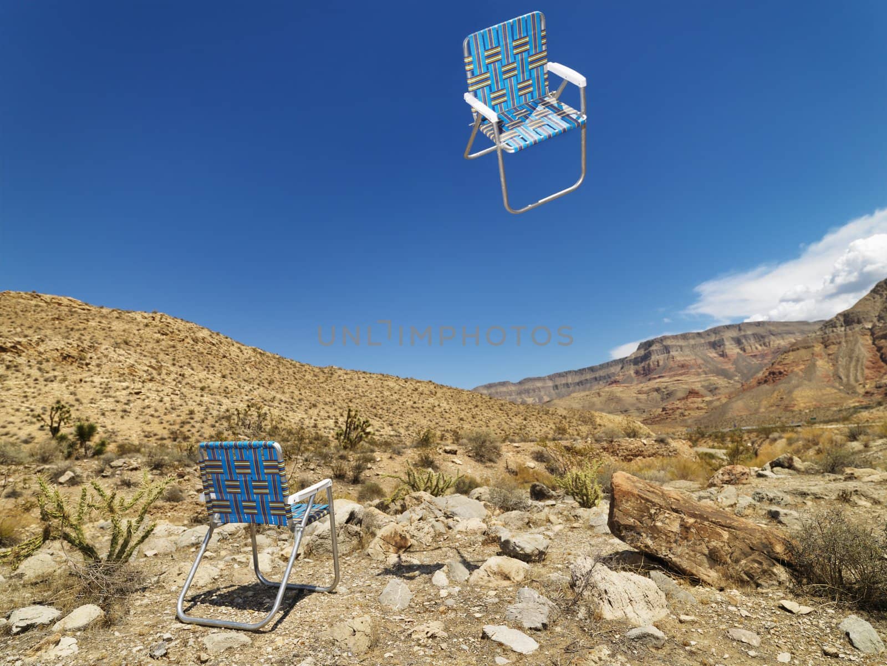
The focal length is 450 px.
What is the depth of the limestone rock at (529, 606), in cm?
321.3
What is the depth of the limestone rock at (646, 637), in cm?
286.9
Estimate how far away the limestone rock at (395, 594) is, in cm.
357.6
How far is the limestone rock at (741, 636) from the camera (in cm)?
289.1
